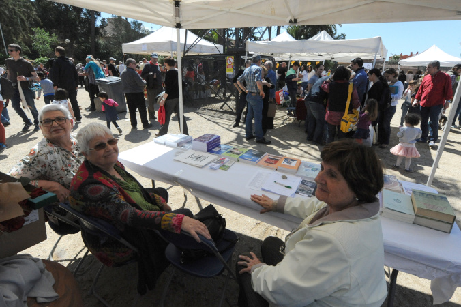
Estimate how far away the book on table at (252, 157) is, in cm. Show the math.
Edges: (238, 160), (266, 152)
Actual span: about 31.0 cm
Span in the image = sqrt((266 - 238)^2 + (160 - 152)^2) = 29 px
Focal length: about 240 px
Distance = focal length * actual span / span in the image = 240 * 31.0 / 29 = 256.6 cm
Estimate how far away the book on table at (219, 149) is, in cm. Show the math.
Edges: (208, 151), (233, 146)
Actual span: about 30.2 cm
Span in the image = sqrt((233 - 208)^2 + (151 - 146)^2) = 25 px
Distance = focal length * actual span / span in the image = 240 * 30.2 / 25 = 289.9 cm
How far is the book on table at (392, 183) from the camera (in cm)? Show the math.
Edges: (383, 186), (401, 186)
Actual span: about 15.3 cm
Span in the image = 401 - 383 = 18 px
Distance = focal length * actual span / span in the image = 240 * 15.3 / 18 = 204.0 cm
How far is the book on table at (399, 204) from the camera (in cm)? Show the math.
Edges: (380, 202), (414, 211)
Actual span: about 23.9 cm
Span in the image = sqrt((414 - 380)^2 + (211 - 202)^2) = 35 px
Distance = focal length * actual span / span in the image = 240 * 23.9 / 35 = 163.9 cm
